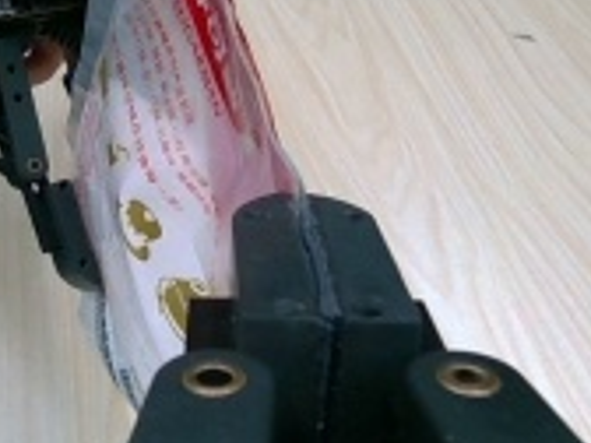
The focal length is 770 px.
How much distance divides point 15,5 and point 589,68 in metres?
0.40

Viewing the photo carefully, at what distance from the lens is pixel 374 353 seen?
8.0 centimetres

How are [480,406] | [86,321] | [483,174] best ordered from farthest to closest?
[483,174] → [86,321] → [480,406]

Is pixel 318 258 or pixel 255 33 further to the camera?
pixel 255 33

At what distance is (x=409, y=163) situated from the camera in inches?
17.62

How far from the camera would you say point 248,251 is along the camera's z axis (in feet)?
0.31

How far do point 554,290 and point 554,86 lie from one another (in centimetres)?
16.5

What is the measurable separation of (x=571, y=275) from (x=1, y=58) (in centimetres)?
30.0

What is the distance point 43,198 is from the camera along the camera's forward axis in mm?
251

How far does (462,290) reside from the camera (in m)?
0.39

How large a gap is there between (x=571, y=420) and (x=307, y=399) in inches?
12.09

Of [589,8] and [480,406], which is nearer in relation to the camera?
[480,406]

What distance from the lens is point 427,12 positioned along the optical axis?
21.38 inches

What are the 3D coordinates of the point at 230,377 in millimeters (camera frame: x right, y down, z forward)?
(-6, 15, 73)

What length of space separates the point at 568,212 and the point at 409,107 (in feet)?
0.37

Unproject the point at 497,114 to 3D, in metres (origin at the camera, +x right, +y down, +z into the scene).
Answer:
(0.123, -0.066, 0.481)

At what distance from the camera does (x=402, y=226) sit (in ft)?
1.37

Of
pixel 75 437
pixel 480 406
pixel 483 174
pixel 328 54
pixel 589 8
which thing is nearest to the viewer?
pixel 480 406

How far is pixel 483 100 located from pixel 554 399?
0.669 feet

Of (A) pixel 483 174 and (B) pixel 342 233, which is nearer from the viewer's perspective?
(B) pixel 342 233

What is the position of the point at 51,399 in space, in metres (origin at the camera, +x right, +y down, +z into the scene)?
(-0.109, 0.079, 0.333)

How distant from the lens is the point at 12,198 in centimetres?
40.3

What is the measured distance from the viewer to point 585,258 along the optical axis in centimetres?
41.5
